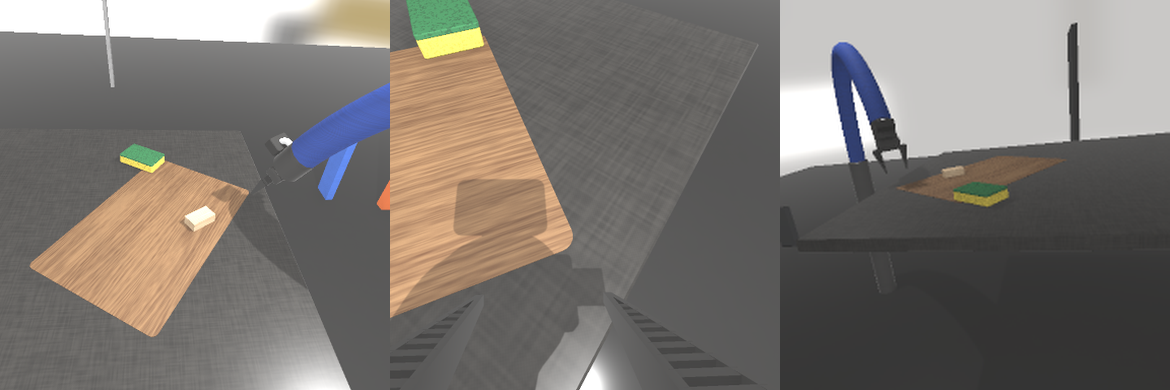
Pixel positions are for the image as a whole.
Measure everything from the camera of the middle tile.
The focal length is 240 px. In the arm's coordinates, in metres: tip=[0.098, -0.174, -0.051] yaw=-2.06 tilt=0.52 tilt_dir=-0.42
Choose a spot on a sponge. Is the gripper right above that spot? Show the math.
Sponge: at (444, 27)
Spot straight below the gripper: (547, 305)
Offset right in the image ≈ -0.111 m
Offset up in the image ≈ 0.285 m
Image right, in the arm's axes = (cos(yaw), sin(yaw)) = (cos(-2.06), sin(-2.06)) = (-0.470, -0.883)
Image up, in the arm's axes = (-sin(yaw), cos(yaw)) = (0.883, -0.470)
Move = offset right × image right + offset up × image up = -0.111 × (-0.470, -0.883) + 0.285 × (0.883, -0.470) = (0.304, -0.036) m
New position = tip + move = (0.098, -0.174) + (0.304, -0.036) = (0.402, -0.210) m
Distance to move = √(0.304² + (-0.036)²) = 0.306 m
Lined up (within 0.02 m)? 0.306 ≥ 0.02, so no
